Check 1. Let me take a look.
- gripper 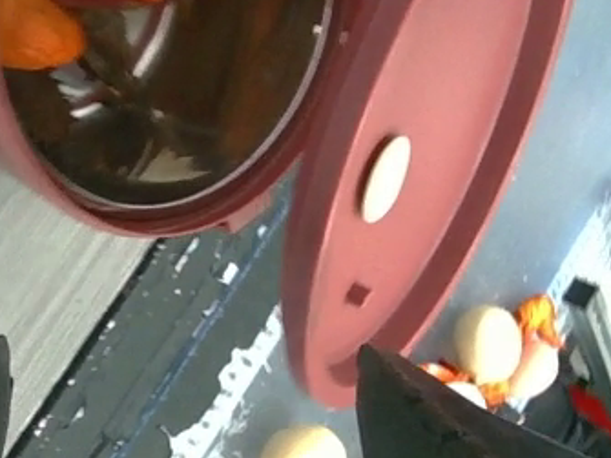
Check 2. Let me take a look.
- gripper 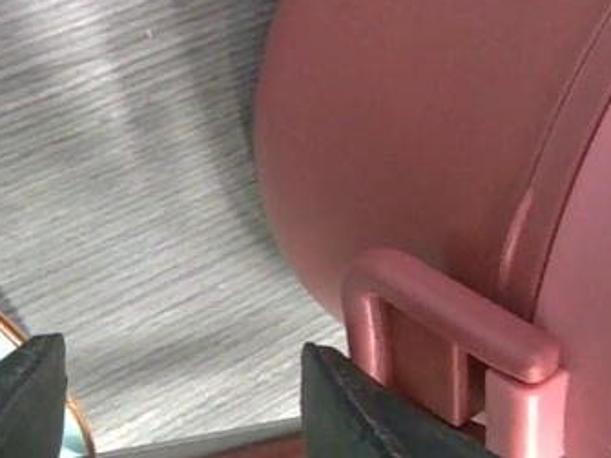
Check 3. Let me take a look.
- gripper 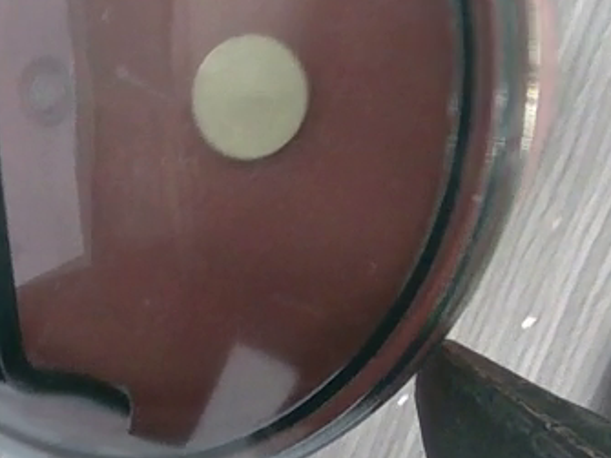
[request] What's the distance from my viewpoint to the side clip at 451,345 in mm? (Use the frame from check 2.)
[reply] Approximately 120 mm
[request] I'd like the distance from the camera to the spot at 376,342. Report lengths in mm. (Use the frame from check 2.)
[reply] Approximately 133 mm
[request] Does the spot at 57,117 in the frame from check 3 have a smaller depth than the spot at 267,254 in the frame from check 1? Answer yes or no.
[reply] Yes
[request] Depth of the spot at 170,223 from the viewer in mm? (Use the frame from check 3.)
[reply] Approximately 118 mm
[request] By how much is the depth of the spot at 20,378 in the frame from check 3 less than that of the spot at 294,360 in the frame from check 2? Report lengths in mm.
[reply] 130 mm
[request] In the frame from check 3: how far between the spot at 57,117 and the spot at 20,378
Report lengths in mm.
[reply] Approximately 40 mm
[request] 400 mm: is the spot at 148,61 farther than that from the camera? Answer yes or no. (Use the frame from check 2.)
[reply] No
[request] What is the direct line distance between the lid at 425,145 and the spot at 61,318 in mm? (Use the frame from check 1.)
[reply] Approximately 209 mm
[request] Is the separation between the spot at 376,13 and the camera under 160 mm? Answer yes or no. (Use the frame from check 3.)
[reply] Yes
